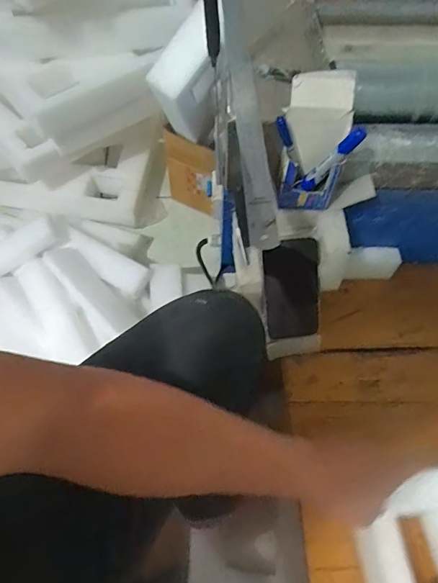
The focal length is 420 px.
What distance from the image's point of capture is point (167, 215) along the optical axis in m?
1.26

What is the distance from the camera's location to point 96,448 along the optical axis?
302 mm

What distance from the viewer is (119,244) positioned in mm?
1063

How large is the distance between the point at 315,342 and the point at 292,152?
285mm

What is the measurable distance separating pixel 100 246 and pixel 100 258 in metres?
0.04

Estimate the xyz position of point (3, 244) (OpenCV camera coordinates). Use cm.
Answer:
(-52.9, -11.6, 103.1)

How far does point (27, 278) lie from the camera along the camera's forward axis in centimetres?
98.7

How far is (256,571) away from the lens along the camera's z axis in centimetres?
70.7

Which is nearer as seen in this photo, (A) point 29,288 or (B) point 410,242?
(B) point 410,242

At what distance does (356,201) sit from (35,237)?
76.3cm

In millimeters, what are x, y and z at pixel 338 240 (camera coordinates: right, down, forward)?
(155, -67, 545)

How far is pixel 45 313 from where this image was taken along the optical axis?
980mm

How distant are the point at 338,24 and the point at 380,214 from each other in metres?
0.34

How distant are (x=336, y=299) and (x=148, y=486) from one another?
485 millimetres

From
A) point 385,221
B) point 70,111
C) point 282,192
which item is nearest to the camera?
point 282,192

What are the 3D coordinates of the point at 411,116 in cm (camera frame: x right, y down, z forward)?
(25.5, -23.2, 55.7)

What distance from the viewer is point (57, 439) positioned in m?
0.29

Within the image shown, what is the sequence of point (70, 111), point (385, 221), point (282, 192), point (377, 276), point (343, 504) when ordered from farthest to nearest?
point (70, 111), point (377, 276), point (385, 221), point (282, 192), point (343, 504)

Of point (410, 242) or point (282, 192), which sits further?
point (410, 242)

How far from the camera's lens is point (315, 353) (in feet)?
2.14

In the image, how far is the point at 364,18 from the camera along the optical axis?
2.286 ft

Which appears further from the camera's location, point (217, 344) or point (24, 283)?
point (24, 283)

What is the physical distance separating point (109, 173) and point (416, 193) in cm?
82.4
